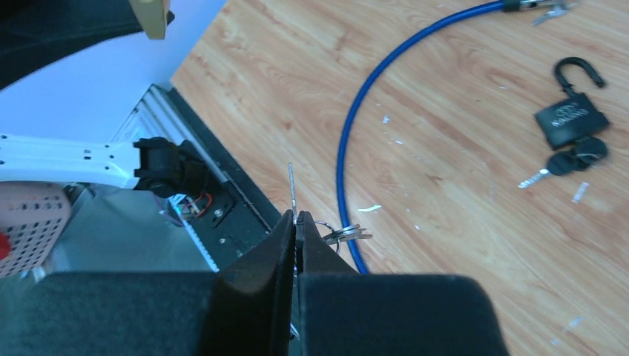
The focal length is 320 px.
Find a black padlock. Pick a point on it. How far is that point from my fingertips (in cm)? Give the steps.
Where the fingertips would meet: at (298, 218), depth ~ 14.9 cm
Black padlock: at (570, 120), depth ~ 35.7 cm
Ahead = object depth - fingertip depth = 35.7 - 14.9 = 20.8 cm
Right of the fingertips ~ 30.0 cm
Down from the fingertips ~ -8.3 cm
Total distance = sqrt(ahead**2 + right**2 + down**2) = sqrt(20.8**2 + 30.0**2 + (-8.3)**2) = 37.4 cm
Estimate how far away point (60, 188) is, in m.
0.78
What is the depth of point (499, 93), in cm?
42.1
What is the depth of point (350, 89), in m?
0.52
